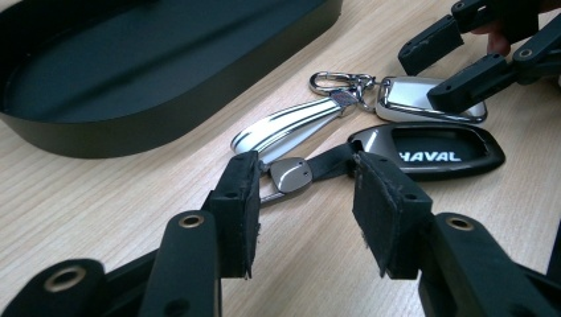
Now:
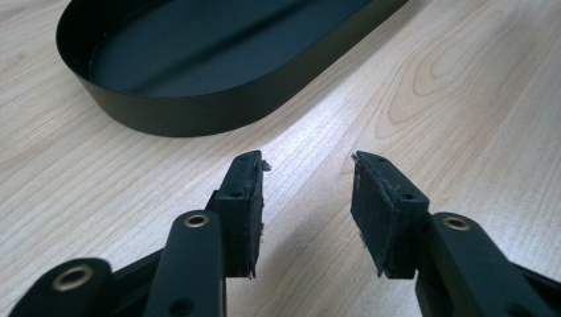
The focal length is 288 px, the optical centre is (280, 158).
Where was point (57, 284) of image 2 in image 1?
on the gripper
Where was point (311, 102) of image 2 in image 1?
[226, 123]
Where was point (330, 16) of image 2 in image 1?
[255, 40]
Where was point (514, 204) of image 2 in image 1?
hidden
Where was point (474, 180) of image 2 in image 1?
hidden
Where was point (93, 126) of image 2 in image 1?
[3, 147]
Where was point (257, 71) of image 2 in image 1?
[177, 94]
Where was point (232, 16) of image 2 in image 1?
[161, 38]
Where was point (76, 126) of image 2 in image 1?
out of view
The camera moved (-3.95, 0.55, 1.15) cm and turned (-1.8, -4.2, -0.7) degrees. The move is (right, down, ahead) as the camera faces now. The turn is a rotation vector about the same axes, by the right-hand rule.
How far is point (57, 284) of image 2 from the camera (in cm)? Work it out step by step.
Match in image 1: it moves with the camera, so can't triangulate
Depth ≈ 5.2 cm
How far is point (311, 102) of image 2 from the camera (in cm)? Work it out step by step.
Match in image 1: (226, 123)
Lens distortion: small
Corrected for the turn = (226, 123) rotated by (1.8, 4.2, 0.7) degrees = (248, 114)
Disparity in x = 248 - 311 = -63 px
Pixels from centre = 248 - 280 = -32 px
Depth = (focal length * move right - pixels from centre * move ahead) / disparity = (288 * (-3.95) - (-32) * 1.15) / (-63) = (-1137.6 - (-36.8)) / (-63) = -1100.8 / (-63) = 17.5 cm
